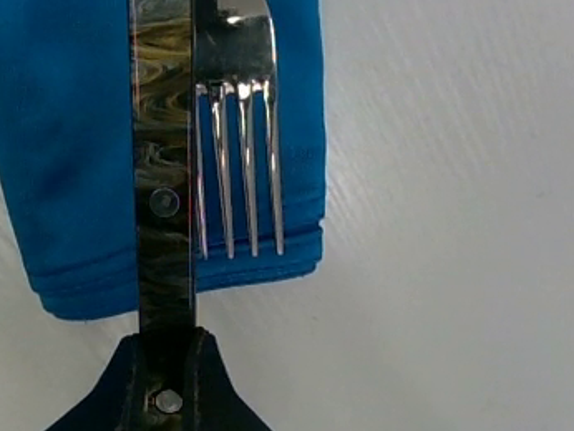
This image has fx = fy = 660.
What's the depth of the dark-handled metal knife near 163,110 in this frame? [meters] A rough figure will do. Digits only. 0.12
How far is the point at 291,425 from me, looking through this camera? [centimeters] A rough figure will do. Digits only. 23
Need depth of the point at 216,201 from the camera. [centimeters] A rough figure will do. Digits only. 17
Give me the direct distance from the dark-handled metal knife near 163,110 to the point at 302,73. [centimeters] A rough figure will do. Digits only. 6
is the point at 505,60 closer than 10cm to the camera no
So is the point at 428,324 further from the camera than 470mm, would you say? no
